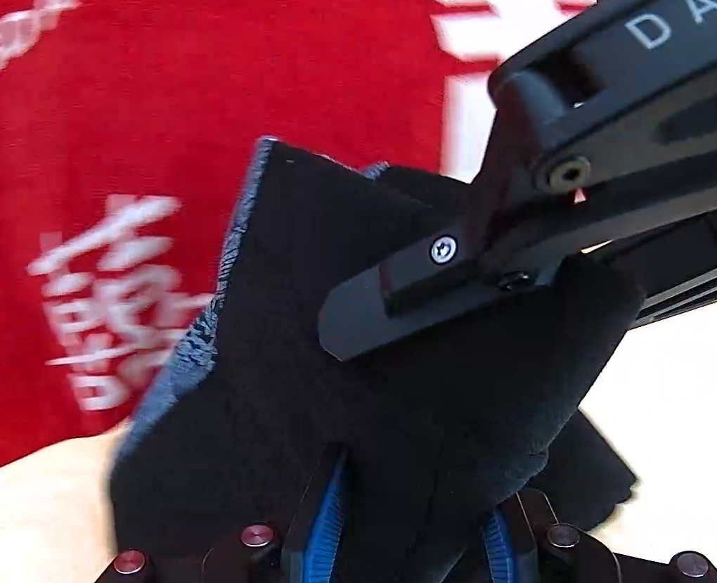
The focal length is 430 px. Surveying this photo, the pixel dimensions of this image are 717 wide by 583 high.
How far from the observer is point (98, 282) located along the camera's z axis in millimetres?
280

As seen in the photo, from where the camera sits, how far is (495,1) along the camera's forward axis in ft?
0.96

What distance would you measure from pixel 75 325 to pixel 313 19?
287mm

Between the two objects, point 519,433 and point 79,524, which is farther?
point 79,524

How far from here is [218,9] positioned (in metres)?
0.25

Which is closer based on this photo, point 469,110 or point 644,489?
point 644,489

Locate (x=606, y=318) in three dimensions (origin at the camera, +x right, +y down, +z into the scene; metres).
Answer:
(0.054, 0.005, 0.084)

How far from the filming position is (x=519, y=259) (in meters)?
0.08

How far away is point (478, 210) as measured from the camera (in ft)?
0.25

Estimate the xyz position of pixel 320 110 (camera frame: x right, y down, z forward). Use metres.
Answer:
(-0.029, -0.128, 0.287)

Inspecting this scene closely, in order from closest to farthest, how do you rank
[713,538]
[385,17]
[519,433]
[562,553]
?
[562,553] < [519,433] < [713,538] < [385,17]

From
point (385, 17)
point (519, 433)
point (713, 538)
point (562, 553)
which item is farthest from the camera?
point (385, 17)

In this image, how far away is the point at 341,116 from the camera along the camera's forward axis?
29.2 cm

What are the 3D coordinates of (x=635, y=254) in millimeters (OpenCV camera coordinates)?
(83, -14, 112)

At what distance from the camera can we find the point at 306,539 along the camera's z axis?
0.254ft

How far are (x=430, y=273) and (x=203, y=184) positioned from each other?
236 mm

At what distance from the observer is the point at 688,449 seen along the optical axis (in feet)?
0.72

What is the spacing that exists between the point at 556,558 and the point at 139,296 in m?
0.30

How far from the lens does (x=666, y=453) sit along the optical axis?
8.75 inches

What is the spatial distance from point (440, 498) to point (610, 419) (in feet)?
0.71

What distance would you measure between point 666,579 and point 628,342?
0.28m

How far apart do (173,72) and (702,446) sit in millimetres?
452

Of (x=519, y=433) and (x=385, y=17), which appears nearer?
(x=519, y=433)
